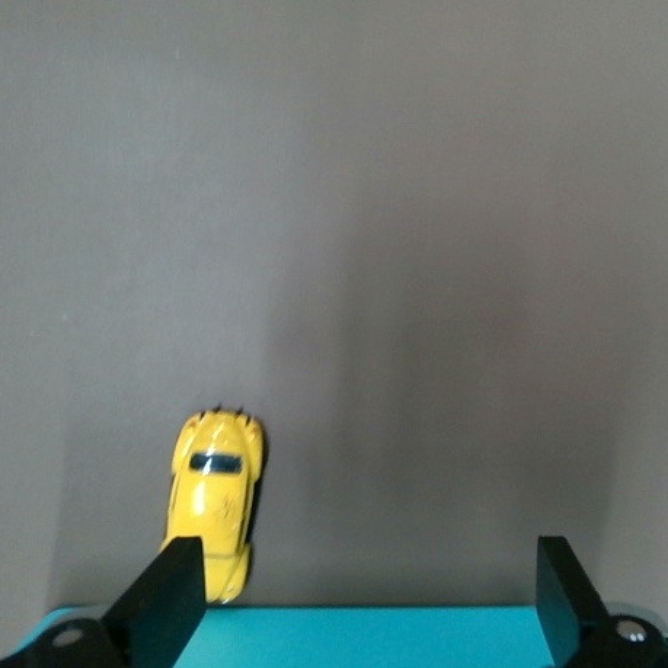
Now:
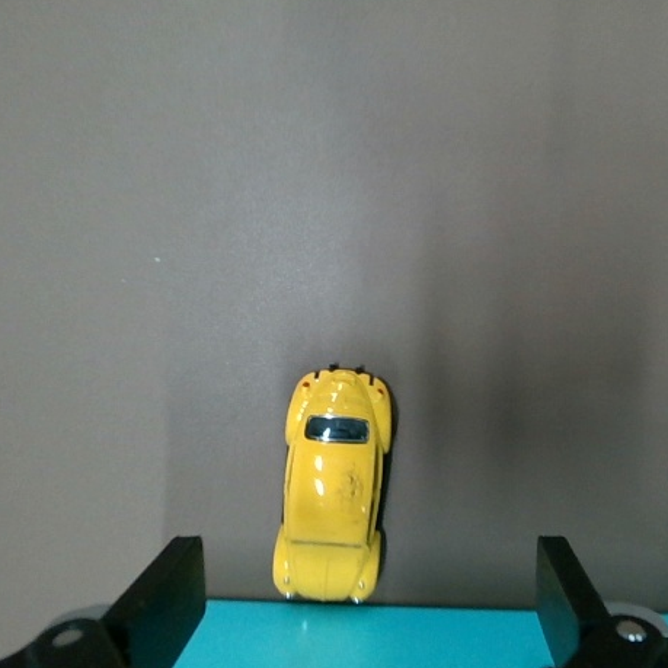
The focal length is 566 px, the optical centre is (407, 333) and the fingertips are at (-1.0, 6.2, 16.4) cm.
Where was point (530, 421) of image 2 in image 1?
[376, 457]
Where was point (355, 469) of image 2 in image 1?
[229, 494]
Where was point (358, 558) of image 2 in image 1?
[228, 566]
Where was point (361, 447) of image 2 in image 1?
[235, 477]
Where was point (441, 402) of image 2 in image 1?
[306, 439]
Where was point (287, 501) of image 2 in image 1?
[171, 521]
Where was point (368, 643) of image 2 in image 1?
[236, 641]
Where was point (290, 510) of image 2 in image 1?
[173, 528]
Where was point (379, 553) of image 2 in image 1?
[247, 562]
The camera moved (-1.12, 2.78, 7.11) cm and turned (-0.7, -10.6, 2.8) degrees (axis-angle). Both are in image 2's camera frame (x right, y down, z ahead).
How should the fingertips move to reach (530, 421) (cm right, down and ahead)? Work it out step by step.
Match in image 1: (376, 457)
Lens distortion: small
With the camera's turn undone = (376, 457) rotated by (0.7, 10.6, -2.8) degrees = (487, 450)
Parallax in x = 487 - 530 = -43 px
Pixels from centre = 487 - 407 = 80 px
Depth = (focal length × move right - pixels from centre × move ahead) / parallax = (566 × (-1.12) - 80 × 7.11) / (-43) = (-633.92 - 568.8) / (-43) = -1202.72 / (-43) = 28.0 cm
Right of the camera = (x - centre x) × depth / focal length = (530 - 407) × 28.0 / 566 = 6.1 cm
Down from the camera = (y - centre y) × depth / focal length = (421 - 333) × 28.0 / 566 = 4.4 cm
Offset = (right, down, depth) - fingertips = (6.1, 4.4, 28.0) - (-1.0, 6.2, 16.4) = (7.1, -1.8, 11.6) cm
Between the fingers? no
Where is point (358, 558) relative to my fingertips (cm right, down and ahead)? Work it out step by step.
Match in image 1: (228, 566)
Lens distortion: small
With the camera's turn undone = (228, 566) rotated by (0.7, 10.6, -2.8) degrees = (349, 555)
Parallax in x = 349 - 358 = -9 px, too small to triangulate
Depth ≈ 24.9 cm
Right of the camera = (x - centre x) × depth / focal length = (358 - 407) × 24.9 / 566 = -2.2 cm
Down from the camera = (y - centre y) × depth / focal length = (558 - 333) × 24.9 / 566 = 9.9 cm
Offset = (right, down, depth) - fingertips = (-2.2, 9.9, 24.9) - (-1.0, 6.2, 16.4) = (-1.2, 3.7, 8.5) cm
Between the fingers? no
